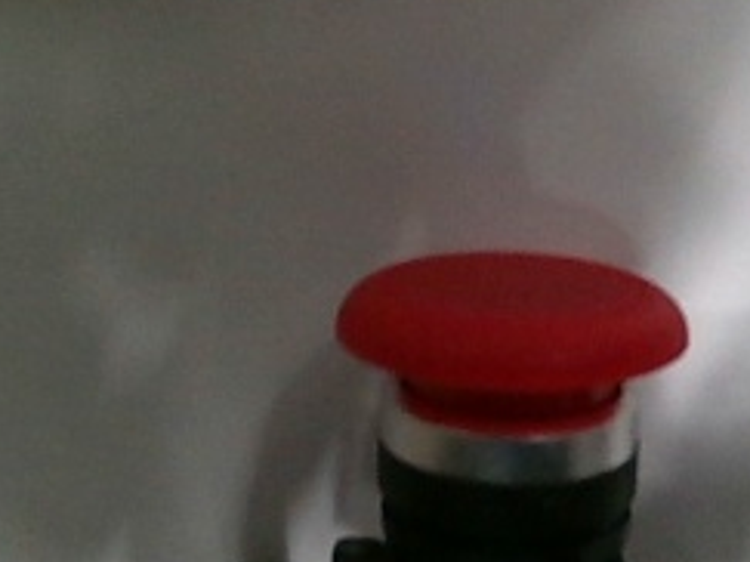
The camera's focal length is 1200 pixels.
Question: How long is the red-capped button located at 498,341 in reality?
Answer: 39 mm.

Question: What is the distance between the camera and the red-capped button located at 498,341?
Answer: 129 mm.

